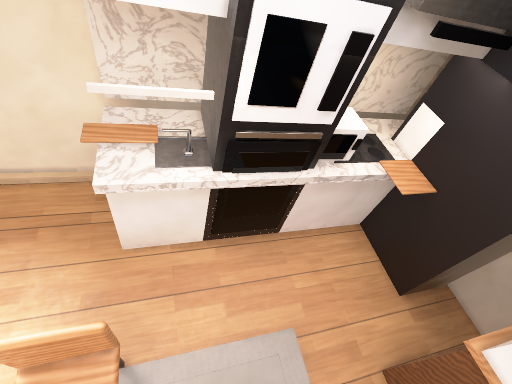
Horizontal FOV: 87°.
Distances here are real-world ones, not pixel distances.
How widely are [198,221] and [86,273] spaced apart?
35.91 inches

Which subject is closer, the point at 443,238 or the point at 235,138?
the point at 235,138

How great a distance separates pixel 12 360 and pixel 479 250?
269.4 centimetres

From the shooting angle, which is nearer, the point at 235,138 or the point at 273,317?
the point at 235,138

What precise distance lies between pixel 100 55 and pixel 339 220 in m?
2.443

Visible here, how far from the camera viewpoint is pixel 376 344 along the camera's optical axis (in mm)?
2197

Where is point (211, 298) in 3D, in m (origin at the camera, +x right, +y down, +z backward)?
(-0.351, 0.839, -2.138)

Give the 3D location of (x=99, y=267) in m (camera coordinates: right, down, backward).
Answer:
(-1.211, 0.584, -2.098)

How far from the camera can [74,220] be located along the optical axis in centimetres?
229.3

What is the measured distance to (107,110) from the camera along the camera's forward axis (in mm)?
1906

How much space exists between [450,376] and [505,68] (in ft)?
6.152

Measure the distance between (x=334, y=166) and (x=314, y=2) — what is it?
1.185m

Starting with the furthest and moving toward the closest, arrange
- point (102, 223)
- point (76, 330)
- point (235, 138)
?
point (102, 223) → point (235, 138) → point (76, 330)

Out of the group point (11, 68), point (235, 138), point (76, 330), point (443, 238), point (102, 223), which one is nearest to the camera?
point (76, 330)

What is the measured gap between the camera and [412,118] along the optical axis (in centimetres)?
230.3

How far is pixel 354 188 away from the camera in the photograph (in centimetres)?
237.0

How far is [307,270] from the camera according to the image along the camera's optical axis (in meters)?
2.485

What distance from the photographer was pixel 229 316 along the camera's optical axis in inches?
82.00

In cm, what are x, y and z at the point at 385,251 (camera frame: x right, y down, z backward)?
(127.0, 58.4, -266.1)

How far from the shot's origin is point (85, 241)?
2.202 meters

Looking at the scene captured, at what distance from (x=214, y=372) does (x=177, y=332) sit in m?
0.369

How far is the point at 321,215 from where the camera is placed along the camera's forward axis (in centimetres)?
261.6

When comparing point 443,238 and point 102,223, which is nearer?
point 443,238
